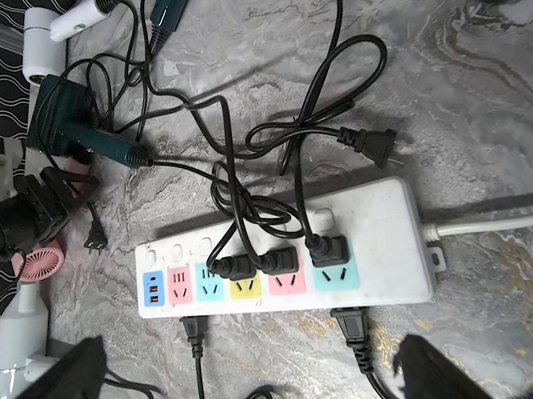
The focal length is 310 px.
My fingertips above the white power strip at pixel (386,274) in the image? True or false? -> False.
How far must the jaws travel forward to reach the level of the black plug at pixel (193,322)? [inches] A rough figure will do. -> 6 in.
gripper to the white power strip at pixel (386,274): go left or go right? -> Right.
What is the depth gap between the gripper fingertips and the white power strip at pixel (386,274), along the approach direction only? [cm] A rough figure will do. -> 10 cm.
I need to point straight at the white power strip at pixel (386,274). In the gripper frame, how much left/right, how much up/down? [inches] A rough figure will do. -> Right by 3 in, then down by 2 in.
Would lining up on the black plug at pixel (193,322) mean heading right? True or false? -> False.
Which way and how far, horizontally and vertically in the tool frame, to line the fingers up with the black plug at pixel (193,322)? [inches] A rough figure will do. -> Left by 3 in, then down by 7 in.
